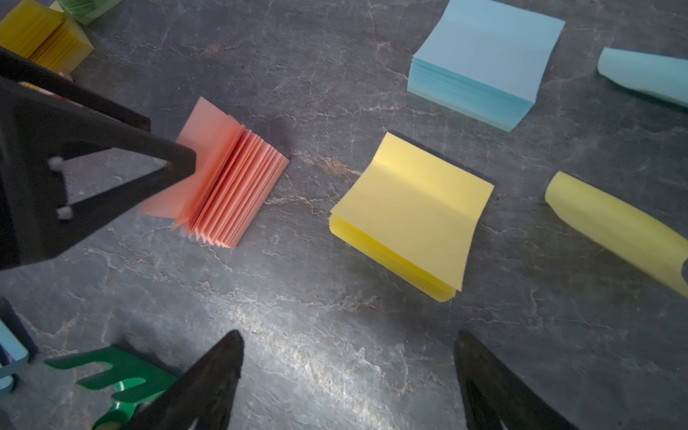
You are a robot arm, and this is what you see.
the thin light blue page at pixel (x=491, y=41) L-R distance from jaws (inches; positive means right) = 4
fingertips to the thin light blue page at pixel (x=491, y=41) along approach axis (inches) = 5
fingertips → the thin curled yellow paper page at pixel (x=414, y=202) (inches) = 4
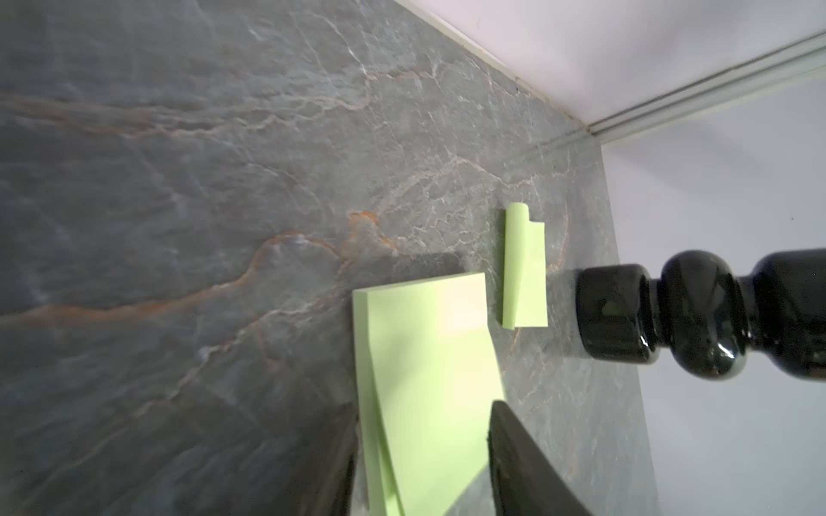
the green page at pixel (x=526, y=296) L-R distance from jaws (inches; positive means right) = 3
fingertips to the green page at pixel (x=526, y=296) along approach axis (inches) = 3
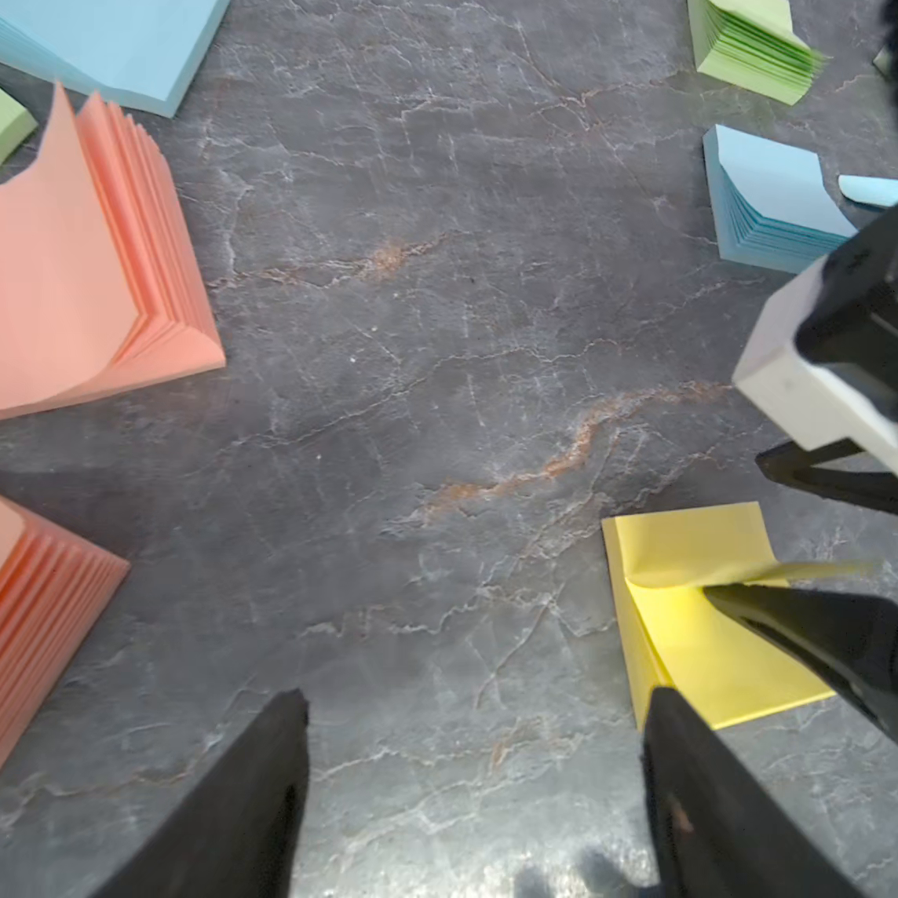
the pale blue page at pixel (x=775, y=177) L-R distance from jaws (inches; count right as positive) = 7
fingertips to the pale blue page at pixel (x=775, y=177) along approach axis (inches) = 10
